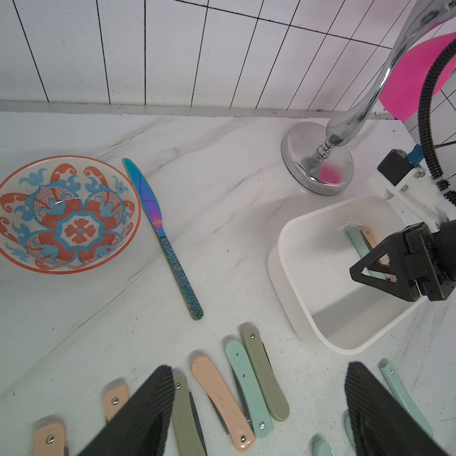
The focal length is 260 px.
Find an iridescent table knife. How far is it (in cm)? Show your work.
Position in the image: (150, 206)
Endpoints: (130, 160), (200, 318)
Span in pixels = sqrt((200 - 130)^2 + (318 - 160)^2) = 173 px
Actual span: about 21.8 cm
Depth = focal length * actual span / span in pixels = 260 * 21.8 / 173 = 32.8 cm
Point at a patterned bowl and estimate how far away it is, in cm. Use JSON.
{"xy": [64, 214], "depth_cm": 28.4}
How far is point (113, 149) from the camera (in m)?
0.35
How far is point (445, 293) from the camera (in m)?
0.24
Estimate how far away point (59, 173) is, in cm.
27.1
